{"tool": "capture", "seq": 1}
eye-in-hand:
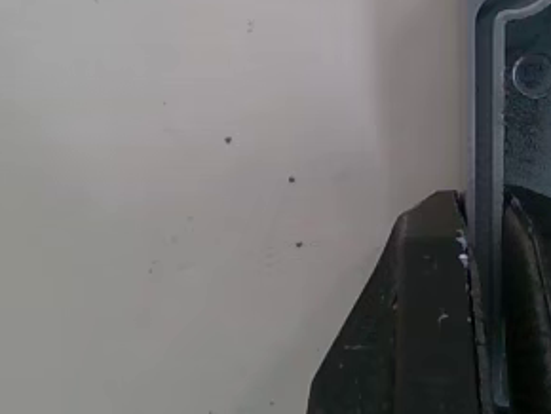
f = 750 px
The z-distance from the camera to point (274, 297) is 10.9 cm.
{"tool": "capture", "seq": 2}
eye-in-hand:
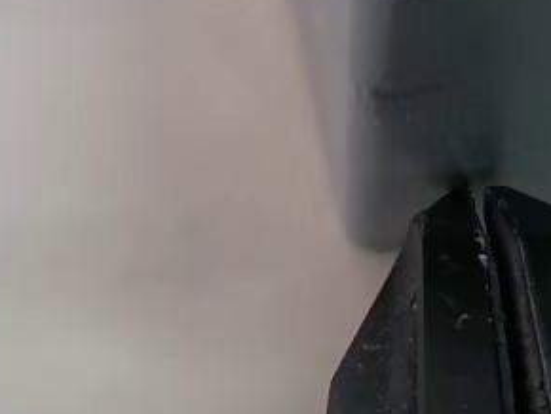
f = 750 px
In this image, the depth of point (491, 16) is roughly 7.0 cm.
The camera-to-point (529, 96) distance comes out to 8.2 cm.
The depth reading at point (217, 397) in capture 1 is 11.3 cm.
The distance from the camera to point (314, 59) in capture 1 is 10.2 cm.
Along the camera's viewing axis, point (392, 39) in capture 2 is 7.2 cm out.
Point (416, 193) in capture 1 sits 10.5 cm from the camera.
